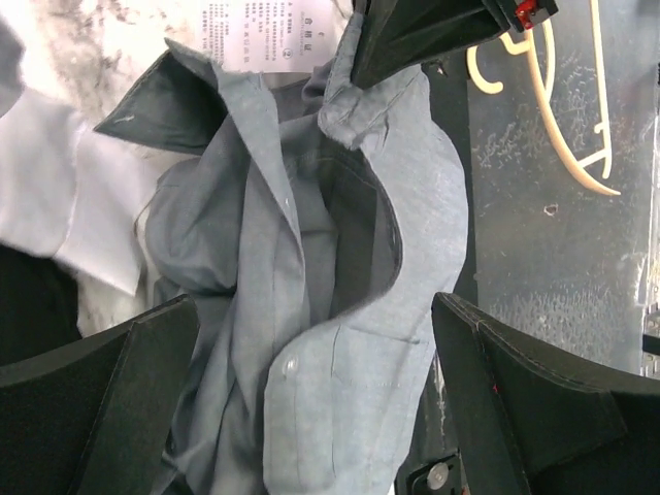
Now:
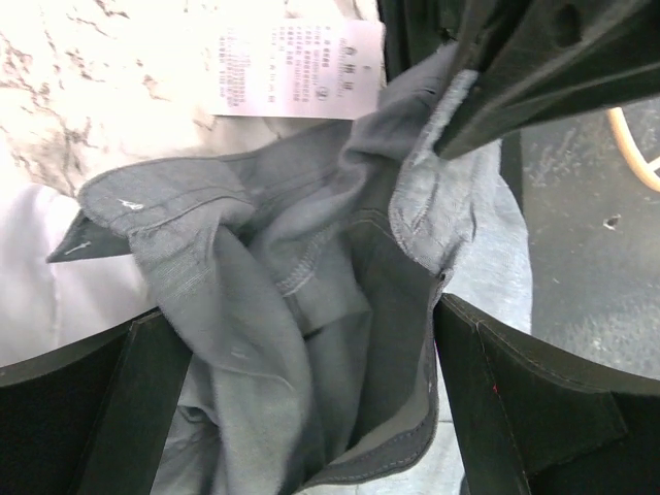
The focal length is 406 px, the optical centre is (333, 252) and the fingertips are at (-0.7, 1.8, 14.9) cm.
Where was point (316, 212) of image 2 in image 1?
[292, 126]
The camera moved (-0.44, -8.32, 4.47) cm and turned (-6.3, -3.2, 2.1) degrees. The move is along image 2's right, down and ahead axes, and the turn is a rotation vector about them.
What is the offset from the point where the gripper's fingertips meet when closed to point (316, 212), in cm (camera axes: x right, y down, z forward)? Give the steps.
In image 1: (292, 126)
Lens distortion: small
Corrected for the turn = (292, 126) rotated by (6.3, 3.2, -2.1) degrees = (308, 77)
Shift in y = 77 − 212 = -135 px
Pixels from centre = 77 − 252 = -175 px
Depth = (focal length × move down − pixels from centre × move ahead) / shift = (406 × (-8.32) − (-175) × 4.47) / (-135) = (-3377.92 − (-782.25)) / (-135) = -2595.67 / (-135) = 19.2 cm
Right of the camera = (x − centre x) × depth / focal length = (316 − 333) × 19.2 / 406 = -0.8 cm
Down from the camera = (y − centre y) × depth / focal length = (212 − 252) × 19.2 / 406 = -1.9 cm
Offset = (right, down, depth) − fingertips = (-0.8, -1.9, 19.2) − (-0.7, 1.8, 14.9) = (-0.1, -3.7, 4.3) cm
Would the fingertips close on that exact spot? no
